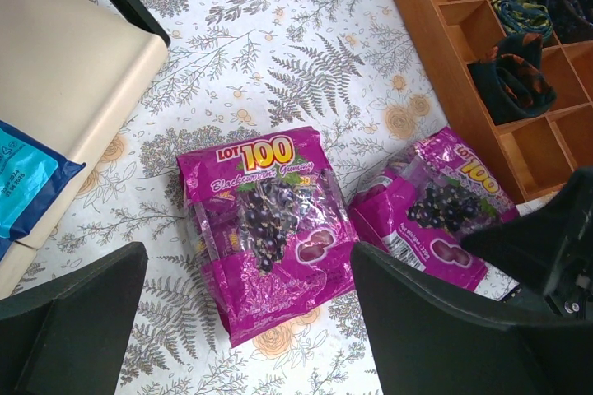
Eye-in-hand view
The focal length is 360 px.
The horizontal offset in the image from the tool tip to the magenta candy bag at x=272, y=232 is 16 mm right.
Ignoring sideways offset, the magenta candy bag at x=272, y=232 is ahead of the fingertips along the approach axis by 87 mm.
